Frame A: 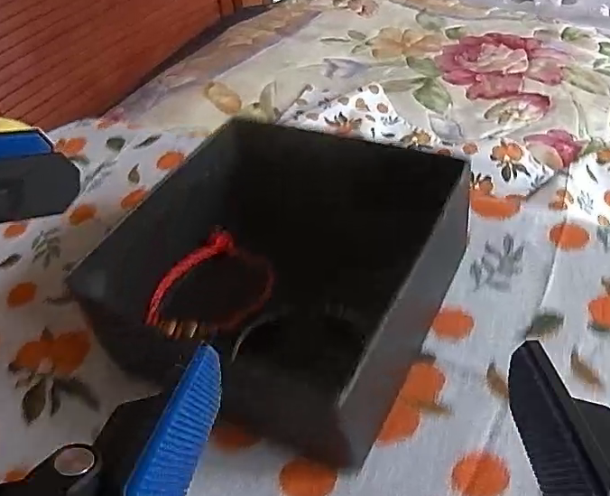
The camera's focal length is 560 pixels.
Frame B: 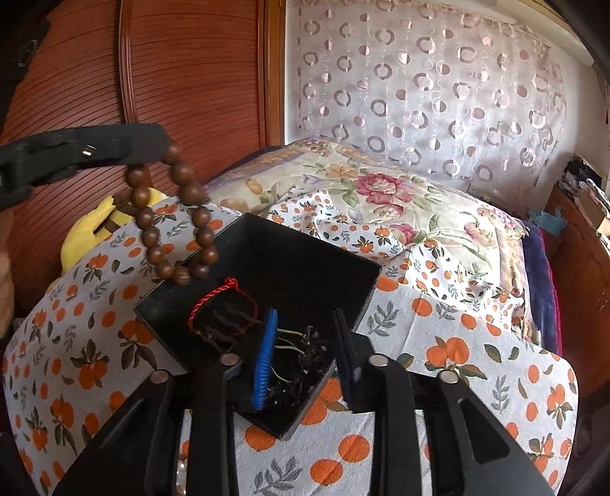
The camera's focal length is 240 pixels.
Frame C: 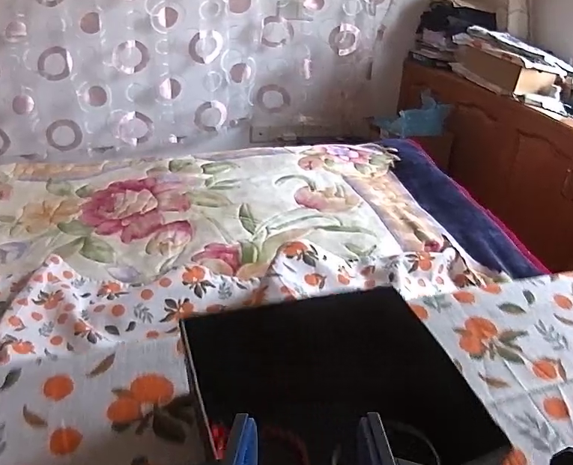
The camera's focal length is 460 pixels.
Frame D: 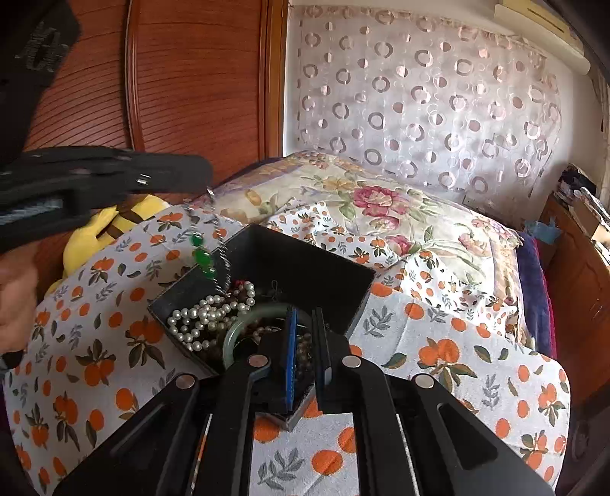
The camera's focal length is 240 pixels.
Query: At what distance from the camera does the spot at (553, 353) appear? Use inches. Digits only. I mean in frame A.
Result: 8.4
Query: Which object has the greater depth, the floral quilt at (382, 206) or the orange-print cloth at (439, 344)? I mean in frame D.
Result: floral quilt
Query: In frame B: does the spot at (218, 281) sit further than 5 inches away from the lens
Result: yes
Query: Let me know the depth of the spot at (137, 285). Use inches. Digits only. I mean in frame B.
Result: 8.3
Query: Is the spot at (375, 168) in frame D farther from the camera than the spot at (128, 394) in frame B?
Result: yes
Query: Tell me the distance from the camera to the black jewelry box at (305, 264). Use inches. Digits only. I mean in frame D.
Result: 8.0
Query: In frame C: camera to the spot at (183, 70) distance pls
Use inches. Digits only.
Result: 74.0
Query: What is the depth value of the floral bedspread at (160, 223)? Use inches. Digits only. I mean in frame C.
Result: 38.7
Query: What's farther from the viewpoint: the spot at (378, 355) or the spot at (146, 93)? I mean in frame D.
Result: spot at (146, 93)
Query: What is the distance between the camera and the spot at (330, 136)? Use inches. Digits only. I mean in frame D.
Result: 73.9
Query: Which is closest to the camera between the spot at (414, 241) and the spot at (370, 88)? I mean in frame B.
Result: spot at (414, 241)
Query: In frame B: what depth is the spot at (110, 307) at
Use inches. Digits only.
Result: 7.4
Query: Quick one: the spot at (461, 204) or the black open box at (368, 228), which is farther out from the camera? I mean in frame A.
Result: black open box at (368, 228)
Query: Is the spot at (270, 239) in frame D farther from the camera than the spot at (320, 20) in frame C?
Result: no
